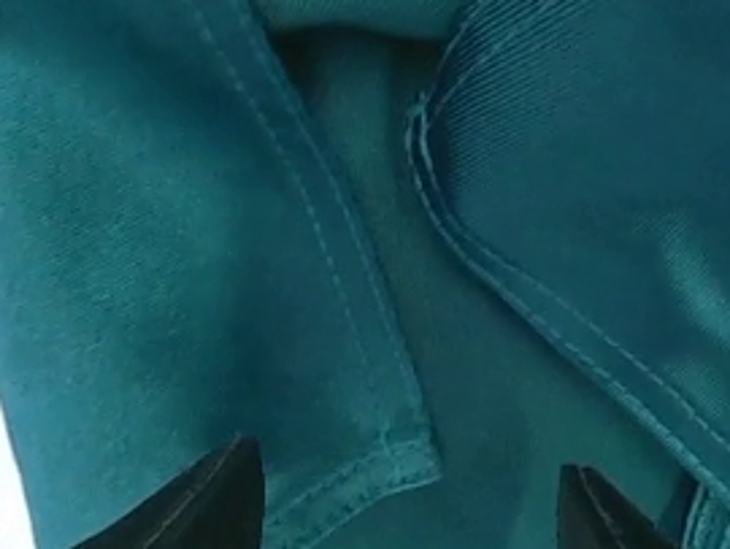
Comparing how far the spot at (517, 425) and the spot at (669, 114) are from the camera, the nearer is the spot at (669, 114).
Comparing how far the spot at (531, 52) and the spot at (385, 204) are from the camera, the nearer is the spot at (531, 52).
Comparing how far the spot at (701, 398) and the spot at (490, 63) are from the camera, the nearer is the spot at (490, 63).
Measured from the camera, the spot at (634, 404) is 6 inches away.
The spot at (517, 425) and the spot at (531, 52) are 3 inches apart.
